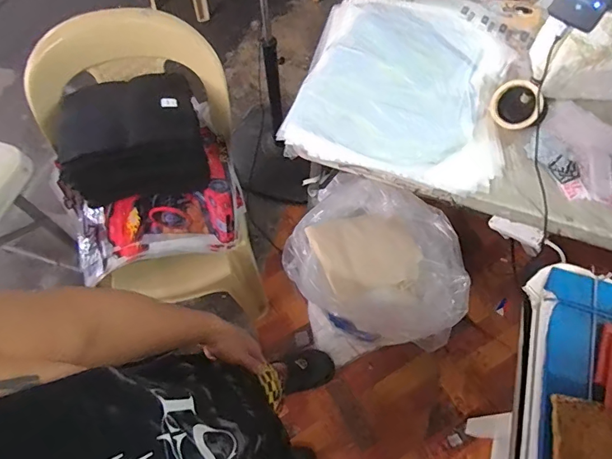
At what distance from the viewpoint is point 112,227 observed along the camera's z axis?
99.1 cm

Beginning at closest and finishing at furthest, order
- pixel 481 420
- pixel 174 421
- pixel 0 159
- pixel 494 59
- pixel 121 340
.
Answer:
1. pixel 174 421
2. pixel 121 340
3. pixel 0 159
4. pixel 494 59
5. pixel 481 420

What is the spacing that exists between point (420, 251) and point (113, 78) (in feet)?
2.877

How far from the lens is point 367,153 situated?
2.744 ft

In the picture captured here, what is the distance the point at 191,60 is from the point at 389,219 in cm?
64.8

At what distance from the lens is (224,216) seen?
1.071 meters

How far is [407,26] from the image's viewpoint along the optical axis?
3.299 feet

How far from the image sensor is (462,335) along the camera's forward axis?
5.141ft

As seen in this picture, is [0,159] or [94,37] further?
[94,37]

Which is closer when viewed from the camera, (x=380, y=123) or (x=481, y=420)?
(x=380, y=123)

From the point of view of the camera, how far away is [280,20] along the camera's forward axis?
7.377 feet

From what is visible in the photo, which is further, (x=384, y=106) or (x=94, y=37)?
(x=94, y=37)

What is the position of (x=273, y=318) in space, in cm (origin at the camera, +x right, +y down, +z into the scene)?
(-11.3, 31.3, 150.3)

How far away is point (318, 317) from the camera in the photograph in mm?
1462

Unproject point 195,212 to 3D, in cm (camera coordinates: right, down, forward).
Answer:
(-27.0, -4.2, 105.0)

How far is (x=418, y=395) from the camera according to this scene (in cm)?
139.0

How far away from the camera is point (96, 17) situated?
0.988 metres

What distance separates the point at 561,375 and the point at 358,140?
21.34 inches

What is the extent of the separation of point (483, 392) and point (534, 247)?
0.736 metres

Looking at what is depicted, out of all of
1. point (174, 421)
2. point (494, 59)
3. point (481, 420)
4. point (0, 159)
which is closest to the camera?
point (174, 421)

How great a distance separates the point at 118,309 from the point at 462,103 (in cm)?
79.4

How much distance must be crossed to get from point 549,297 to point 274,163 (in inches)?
50.00

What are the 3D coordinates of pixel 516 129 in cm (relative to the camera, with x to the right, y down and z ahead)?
(44.0, -21.0, 88.5)
